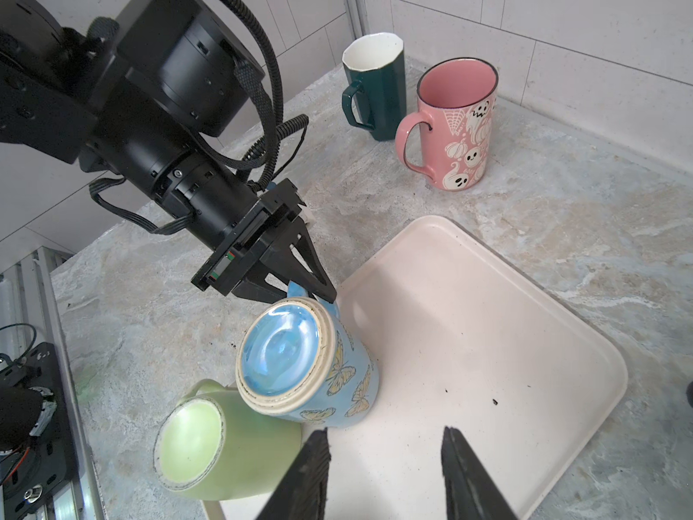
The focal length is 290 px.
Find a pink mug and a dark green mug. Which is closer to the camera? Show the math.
Pink mug: pixel (458, 85), depth ~ 35.5 cm
Dark green mug: pixel (374, 55), depth ~ 42.7 cm
Compare the depths: 35.5 < 42.7
Closer: pink mug
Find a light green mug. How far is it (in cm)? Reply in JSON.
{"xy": [224, 450], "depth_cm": 20.8}
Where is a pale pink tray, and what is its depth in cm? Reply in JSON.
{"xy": [472, 340], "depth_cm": 30.9}
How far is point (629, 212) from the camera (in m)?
0.34
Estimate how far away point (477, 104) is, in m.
0.30
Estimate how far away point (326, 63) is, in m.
0.66
